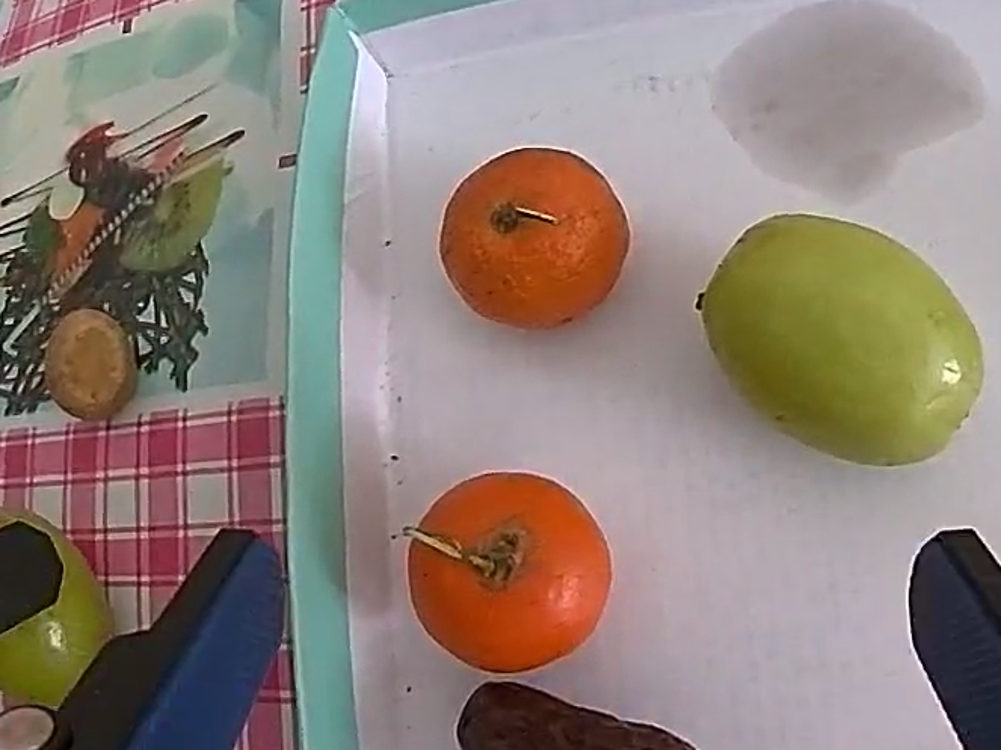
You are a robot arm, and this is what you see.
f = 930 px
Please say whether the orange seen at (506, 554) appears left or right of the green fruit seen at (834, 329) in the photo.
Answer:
left
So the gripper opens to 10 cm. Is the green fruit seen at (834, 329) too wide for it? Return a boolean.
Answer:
False
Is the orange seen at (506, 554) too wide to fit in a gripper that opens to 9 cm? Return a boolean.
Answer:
False
